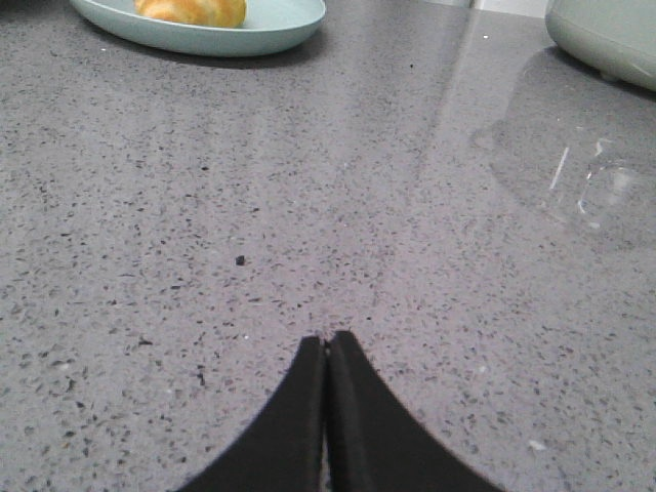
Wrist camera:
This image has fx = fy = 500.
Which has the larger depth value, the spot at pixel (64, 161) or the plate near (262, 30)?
The plate near (262, 30).
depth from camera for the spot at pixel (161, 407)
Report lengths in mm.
144 mm.
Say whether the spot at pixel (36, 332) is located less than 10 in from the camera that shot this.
Yes.
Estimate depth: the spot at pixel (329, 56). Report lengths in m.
0.402 m.
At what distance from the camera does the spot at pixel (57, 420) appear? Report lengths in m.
0.136 m.
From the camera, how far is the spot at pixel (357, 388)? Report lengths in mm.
87 mm.
